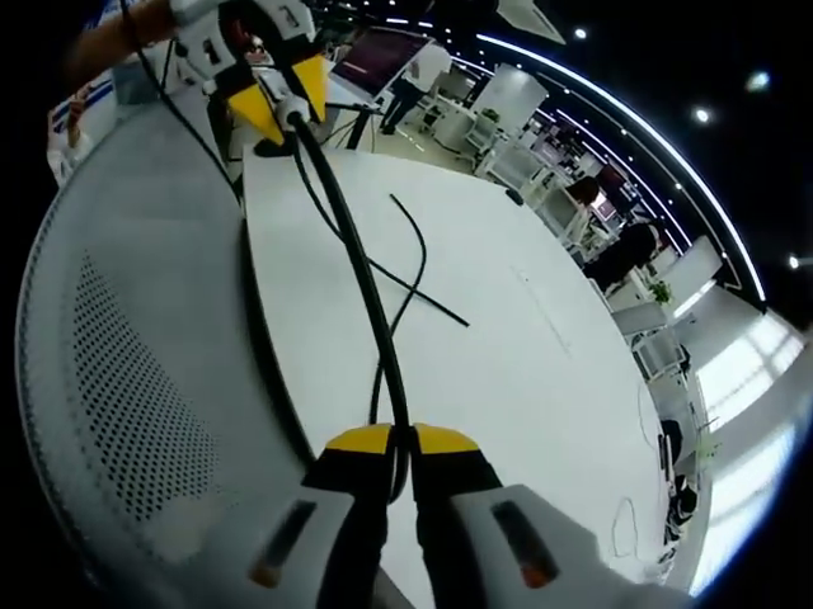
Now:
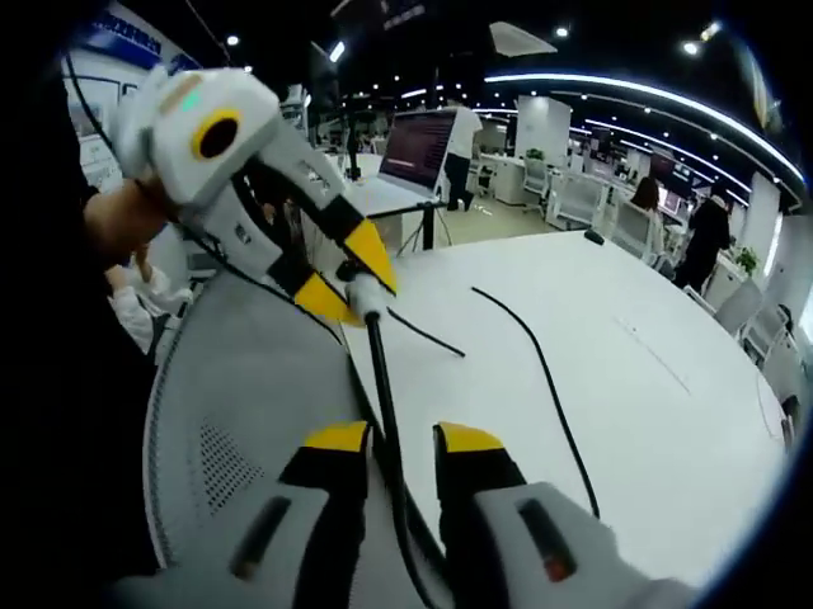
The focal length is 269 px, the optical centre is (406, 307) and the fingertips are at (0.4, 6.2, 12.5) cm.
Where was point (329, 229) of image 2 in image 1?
[282, 58]
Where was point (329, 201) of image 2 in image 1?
[293, 35]
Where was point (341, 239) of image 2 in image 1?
[289, 65]
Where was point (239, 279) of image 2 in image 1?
[167, 113]
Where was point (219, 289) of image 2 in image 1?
[144, 122]
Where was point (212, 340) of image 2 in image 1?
[120, 173]
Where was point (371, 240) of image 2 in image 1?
[315, 71]
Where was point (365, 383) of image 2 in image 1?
[254, 257]
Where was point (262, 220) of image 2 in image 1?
[230, 35]
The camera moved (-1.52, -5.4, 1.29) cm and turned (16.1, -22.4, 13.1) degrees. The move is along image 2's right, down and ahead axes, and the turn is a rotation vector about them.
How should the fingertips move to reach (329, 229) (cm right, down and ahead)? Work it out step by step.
Same point in image 1: (282, 58)
Lens distortion: too large to triangulate
Depth by eye ≈ 14.7 cm
Right of the camera ≈ -4.5 cm
Down from the camera ≈ -4.5 cm
From the fingertips = (right, down, depth) − fingertips = (-4.5, -4.5, 14.7) − (0.4, 6.2, 12.5) = (-4.9, -10.7, 2.2) cm
Is that point where the fingertips would close? no
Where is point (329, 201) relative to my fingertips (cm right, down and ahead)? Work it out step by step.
Same point in image 1: (293, 35)
Lens distortion: too large to triangulate
Depth by eye ≈ 14.2 cm
Right of the camera ≈ -4.4 cm
Down from the camera ≈ -6.1 cm
From the fingertips = (right, down, depth) − fingertips = (-4.4, -6.1, 14.2) − (0.4, 6.2, 12.5) = (-4.8, -12.3, 1.7) cm
Is that point where the fingertips would close? no
